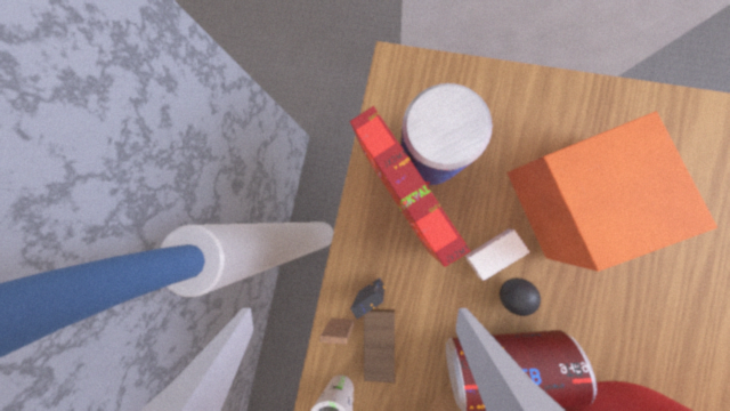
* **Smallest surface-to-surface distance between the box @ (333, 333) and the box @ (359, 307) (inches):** 1.1
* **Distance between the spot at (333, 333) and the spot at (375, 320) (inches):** 2.2
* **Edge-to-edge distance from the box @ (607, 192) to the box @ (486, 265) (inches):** 0.8
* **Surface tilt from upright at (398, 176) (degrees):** 90
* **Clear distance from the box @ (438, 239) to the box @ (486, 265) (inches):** 1.1
